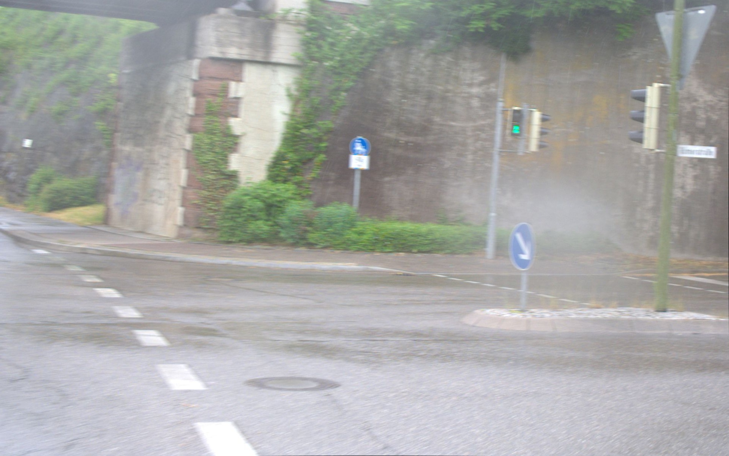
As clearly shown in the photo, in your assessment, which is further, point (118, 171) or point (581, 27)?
point (118, 171)

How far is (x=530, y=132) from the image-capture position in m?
26.1

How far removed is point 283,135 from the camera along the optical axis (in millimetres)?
31719

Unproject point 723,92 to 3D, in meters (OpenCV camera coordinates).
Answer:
(7.96, -2.86, 28.70)

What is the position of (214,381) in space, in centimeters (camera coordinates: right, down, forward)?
(-125, 132, 1097)

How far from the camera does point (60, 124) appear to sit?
5043 centimetres

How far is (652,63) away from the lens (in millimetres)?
29077

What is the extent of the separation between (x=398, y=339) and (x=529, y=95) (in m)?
16.0

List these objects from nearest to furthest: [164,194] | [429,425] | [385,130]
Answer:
[429,425]
[385,130]
[164,194]

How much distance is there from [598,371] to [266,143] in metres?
19.7

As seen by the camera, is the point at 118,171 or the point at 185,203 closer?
the point at 185,203

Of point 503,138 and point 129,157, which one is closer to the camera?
point 503,138

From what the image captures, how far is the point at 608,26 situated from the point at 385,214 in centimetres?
662

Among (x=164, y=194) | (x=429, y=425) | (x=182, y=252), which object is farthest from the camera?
(x=164, y=194)

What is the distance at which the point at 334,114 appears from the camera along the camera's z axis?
3140cm

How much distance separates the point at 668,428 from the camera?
9.51m

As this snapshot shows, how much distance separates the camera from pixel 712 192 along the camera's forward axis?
2843 centimetres

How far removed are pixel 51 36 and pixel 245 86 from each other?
98.7ft

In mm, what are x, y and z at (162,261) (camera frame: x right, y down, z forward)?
(-4220, 796, 27463)

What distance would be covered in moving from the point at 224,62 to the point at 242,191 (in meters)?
3.07

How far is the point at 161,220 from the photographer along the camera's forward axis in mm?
34255

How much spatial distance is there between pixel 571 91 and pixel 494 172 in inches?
98.7

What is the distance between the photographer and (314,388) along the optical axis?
423 inches
